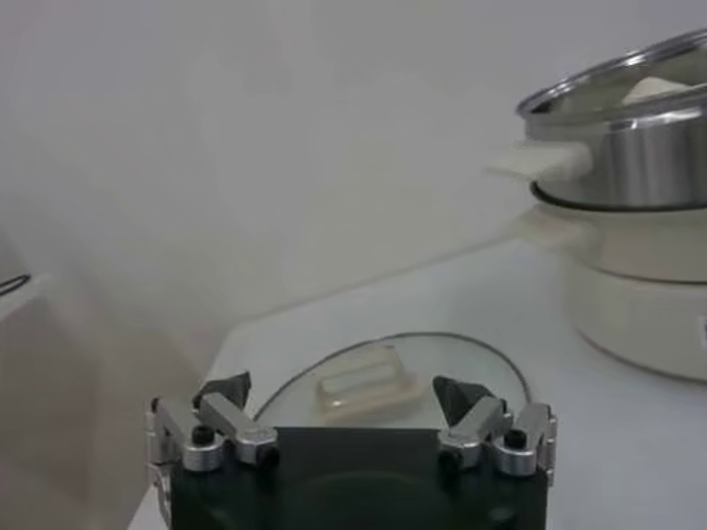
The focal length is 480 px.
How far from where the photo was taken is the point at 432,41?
636 mm

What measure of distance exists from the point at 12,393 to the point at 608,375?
0.992 m

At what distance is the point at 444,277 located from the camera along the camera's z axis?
0.686 metres

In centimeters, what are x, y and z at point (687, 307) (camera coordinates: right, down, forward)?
(23.4, 3.0, 34.3)

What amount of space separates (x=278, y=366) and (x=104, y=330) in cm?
39.7

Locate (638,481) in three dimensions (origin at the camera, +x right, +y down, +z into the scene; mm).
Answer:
(188, 143, 320)

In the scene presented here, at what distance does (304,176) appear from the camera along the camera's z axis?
70.7 cm

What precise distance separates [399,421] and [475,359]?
0.370 ft

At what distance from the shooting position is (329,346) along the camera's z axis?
61.7 centimetres

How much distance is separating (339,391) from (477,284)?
289mm

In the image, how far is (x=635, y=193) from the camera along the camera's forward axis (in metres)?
0.330

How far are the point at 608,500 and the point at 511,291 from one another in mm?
303

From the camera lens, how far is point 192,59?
65.1 cm

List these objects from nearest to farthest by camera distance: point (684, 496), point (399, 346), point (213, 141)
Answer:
point (684, 496) < point (399, 346) < point (213, 141)

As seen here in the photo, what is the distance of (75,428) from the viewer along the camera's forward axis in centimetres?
89.1

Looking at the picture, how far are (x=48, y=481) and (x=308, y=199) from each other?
32.35 inches

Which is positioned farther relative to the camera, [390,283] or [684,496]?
[390,283]

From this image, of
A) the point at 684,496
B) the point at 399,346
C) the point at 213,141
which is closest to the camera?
the point at 684,496

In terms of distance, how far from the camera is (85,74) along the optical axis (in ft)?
2.164

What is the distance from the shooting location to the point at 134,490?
94.6cm

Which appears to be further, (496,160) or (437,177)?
(437,177)

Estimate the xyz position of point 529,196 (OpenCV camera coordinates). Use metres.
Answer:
(0.257, -0.100, 0.710)
